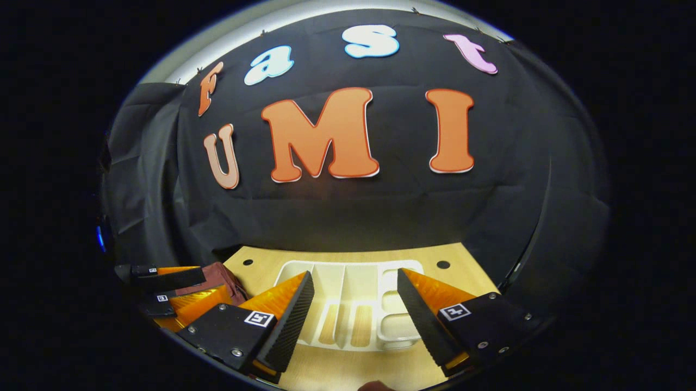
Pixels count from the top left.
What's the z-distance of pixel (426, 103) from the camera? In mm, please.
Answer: Approximately 387 mm.
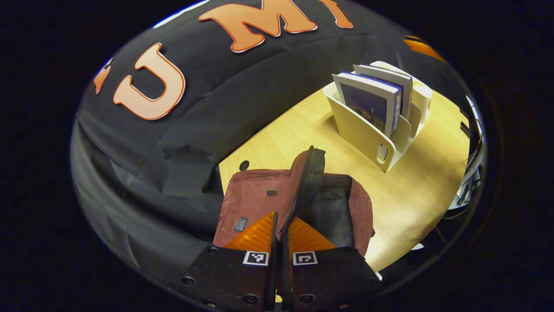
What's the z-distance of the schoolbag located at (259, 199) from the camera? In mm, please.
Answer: Approximately 357 mm.
